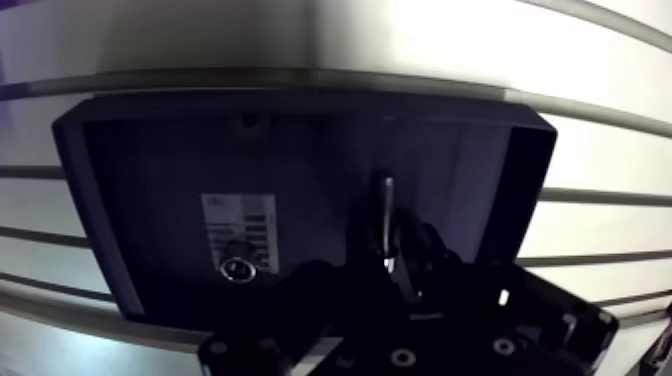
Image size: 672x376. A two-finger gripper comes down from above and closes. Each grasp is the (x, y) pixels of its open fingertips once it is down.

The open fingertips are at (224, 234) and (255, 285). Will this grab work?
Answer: Yes

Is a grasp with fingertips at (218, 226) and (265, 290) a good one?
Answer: Yes

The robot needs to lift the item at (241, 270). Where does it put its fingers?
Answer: [[201, 249], [277, 271]]

